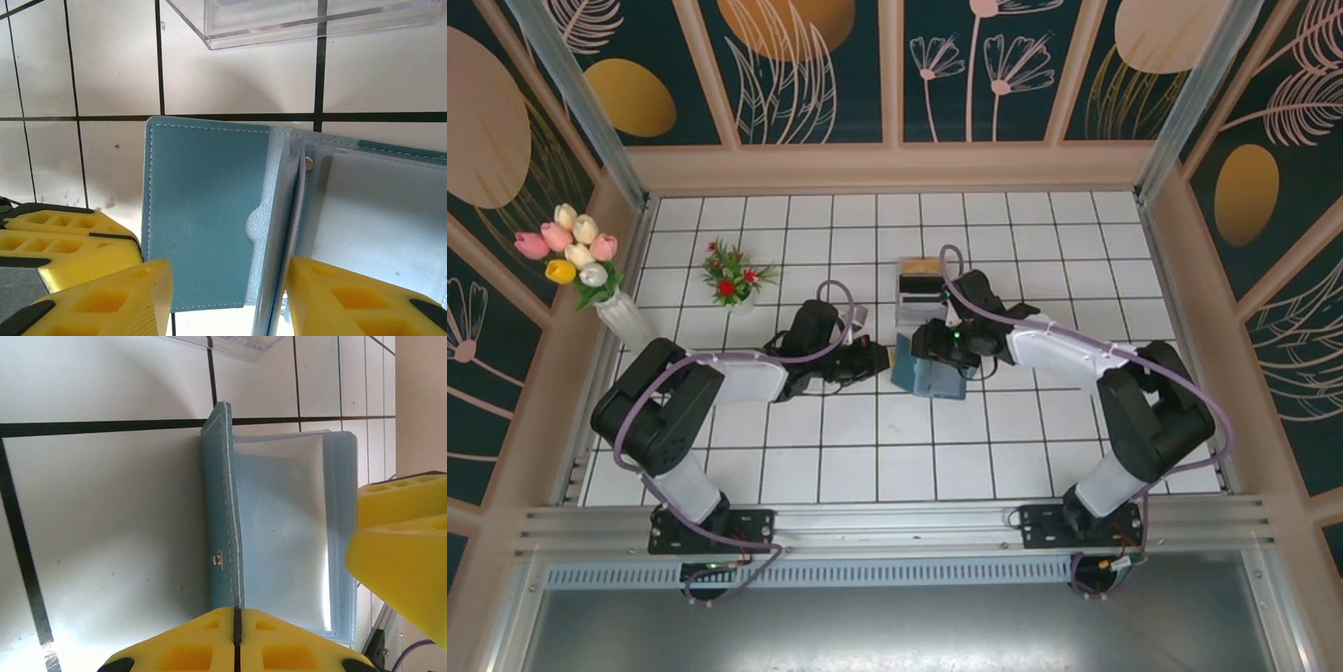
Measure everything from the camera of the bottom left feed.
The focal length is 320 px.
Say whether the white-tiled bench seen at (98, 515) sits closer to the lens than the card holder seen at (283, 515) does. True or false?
True
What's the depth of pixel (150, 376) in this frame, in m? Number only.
0.131
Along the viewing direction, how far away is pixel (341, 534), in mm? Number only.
131
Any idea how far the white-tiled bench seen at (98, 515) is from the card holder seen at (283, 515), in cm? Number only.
7.3
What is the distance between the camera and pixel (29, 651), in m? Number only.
0.098
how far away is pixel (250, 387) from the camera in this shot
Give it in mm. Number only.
188
